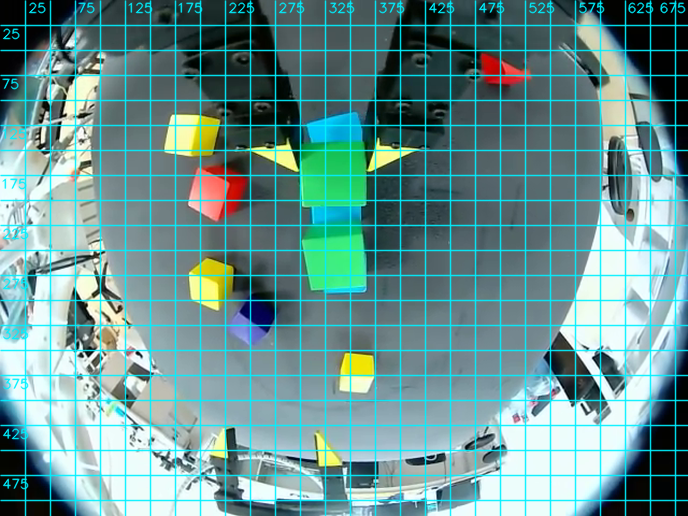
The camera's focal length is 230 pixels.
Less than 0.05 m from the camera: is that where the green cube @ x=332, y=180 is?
no
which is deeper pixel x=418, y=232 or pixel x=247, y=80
pixel x=418, y=232
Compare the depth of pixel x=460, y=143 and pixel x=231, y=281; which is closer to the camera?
pixel x=460, y=143
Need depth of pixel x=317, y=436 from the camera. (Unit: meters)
~0.152 m
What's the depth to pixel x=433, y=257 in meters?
~0.173 m
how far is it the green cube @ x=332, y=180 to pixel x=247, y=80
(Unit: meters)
~0.060 m
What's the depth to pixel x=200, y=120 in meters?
~0.118 m
